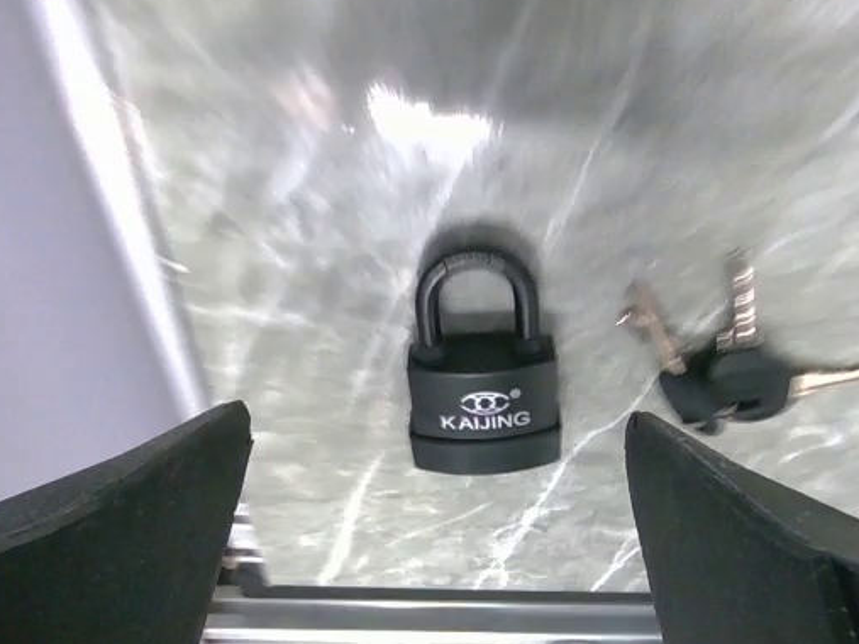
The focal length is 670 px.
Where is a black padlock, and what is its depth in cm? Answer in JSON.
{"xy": [483, 387], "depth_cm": 23.0}
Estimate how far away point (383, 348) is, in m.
0.25
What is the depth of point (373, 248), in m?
0.23
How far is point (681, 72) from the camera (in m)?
0.19
